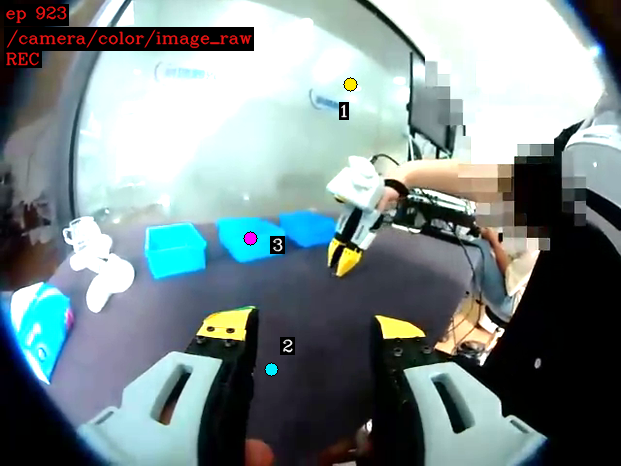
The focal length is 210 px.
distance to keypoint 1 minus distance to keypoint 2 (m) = 0.680
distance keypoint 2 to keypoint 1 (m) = 1.129
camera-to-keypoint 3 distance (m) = 0.403
